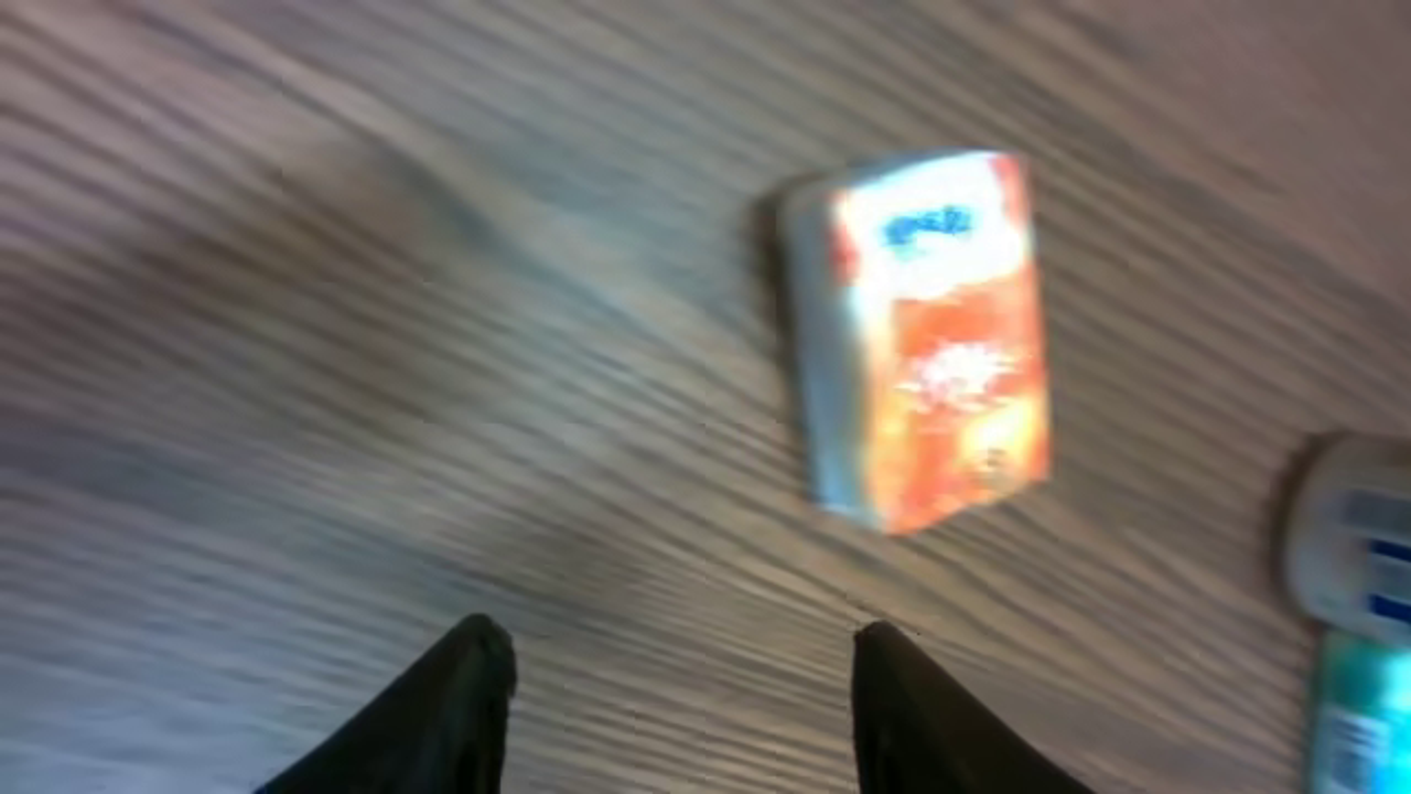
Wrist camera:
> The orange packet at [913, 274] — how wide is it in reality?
55 millimeters or so.
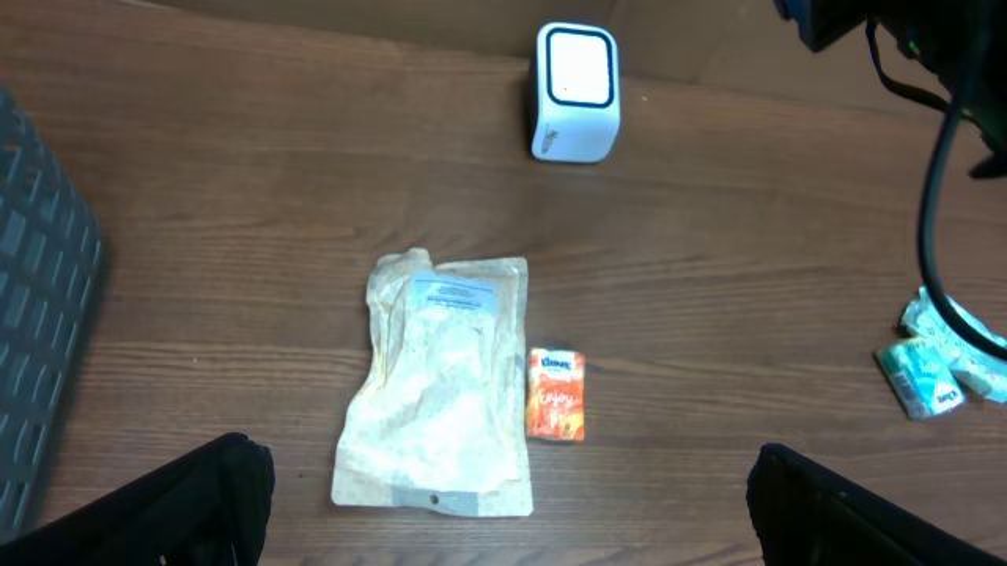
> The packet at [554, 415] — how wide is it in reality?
47 millimeters or so.
